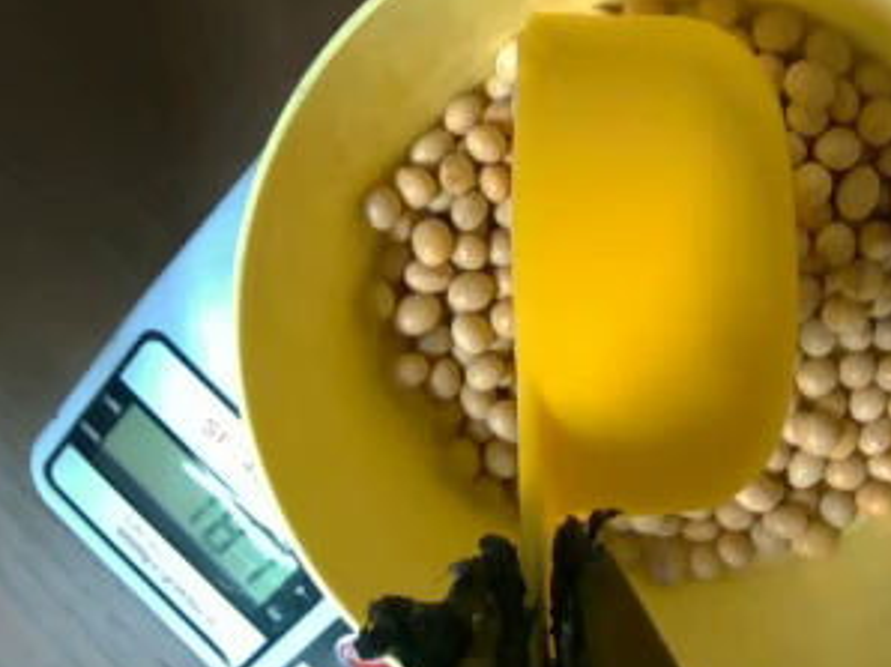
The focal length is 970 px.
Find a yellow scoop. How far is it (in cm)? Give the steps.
Position in the image: (656, 267)
Edge pixels: (653, 19), (653, 509)
Size in the image = 509 - 19 = 490 px
Physical size ~ 5.6 cm
Distance = focal length * physical size / size in the image = 970 * 5.6 / 490 = 11.1 cm
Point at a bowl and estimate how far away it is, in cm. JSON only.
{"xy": [856, 647], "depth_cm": 14.0}
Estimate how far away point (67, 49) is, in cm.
22.2
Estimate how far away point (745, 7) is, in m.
0.144
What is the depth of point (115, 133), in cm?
22.4
